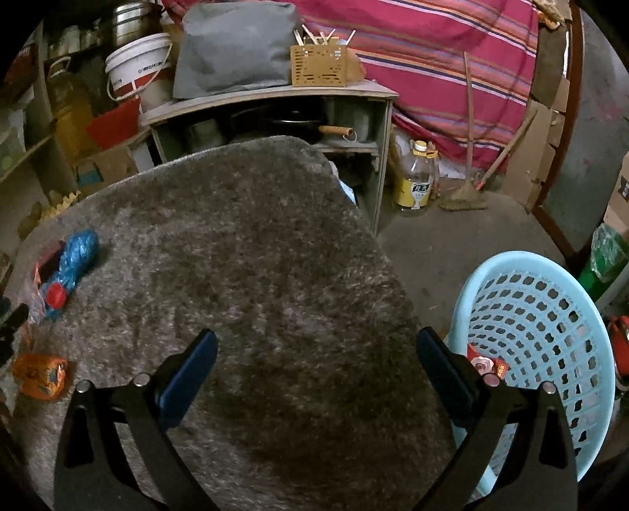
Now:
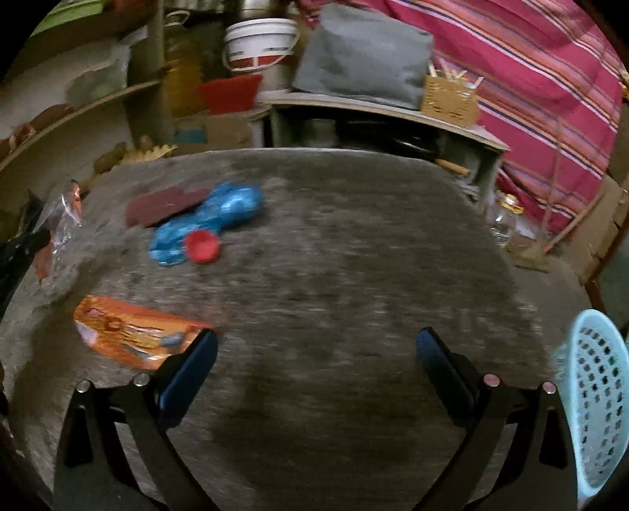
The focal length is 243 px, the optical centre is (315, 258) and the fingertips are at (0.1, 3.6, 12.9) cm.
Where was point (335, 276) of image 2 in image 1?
[141, 297]
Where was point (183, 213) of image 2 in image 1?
[54, 269]
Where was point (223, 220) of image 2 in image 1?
[73, 269]
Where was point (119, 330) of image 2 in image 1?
[36, 376]
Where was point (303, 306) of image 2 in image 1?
[118, 331]
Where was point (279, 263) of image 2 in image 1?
[108, 295]
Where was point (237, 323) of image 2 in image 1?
[84, 354]
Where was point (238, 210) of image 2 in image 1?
[79, 258]
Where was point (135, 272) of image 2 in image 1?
[34, 327]
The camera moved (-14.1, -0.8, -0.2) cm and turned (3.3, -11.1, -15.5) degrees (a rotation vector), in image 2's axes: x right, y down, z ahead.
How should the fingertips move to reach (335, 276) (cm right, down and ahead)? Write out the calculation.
Match in image 1: (141, 297)
Lens distortion: too large to triangulate
Depth by eye ≈ 20.0 cm
Right of the camera = (x − centre x) × depth ÷ focal length = (335 − 315) × 20.0 ÷ 243 = 1.6 cm
Down from the camera = (y − centre y) × depth ÷ focal length = (276 − 258) × 20.0 ÷ 243 = 1.5 cm
Offset = (right, down, depth) − fingertips = (1.6, 1.5, 20.0) − (0.1, 3.6, 12.9) = (1.5, -2.1, 7.1) cm
Would closing now pinch that exact spot? no
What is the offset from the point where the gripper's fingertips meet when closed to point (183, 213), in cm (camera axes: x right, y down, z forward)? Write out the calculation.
Match in image 1: (54, 269)
Lens distortion: too large to triangulate
Depth by eye ≈ 22.3 cm
Right of the camera ≈ -13.8 cm
Down from the camera ≈ -4.7 cm
Offset = (right, down, depth) − fingertips = (-13.8, -4.7, 22.3) − (0.1, 3.6, 12.9) = (-13.9, -8.3, 9.4) cm
Would closing now pinch that exact spot? no
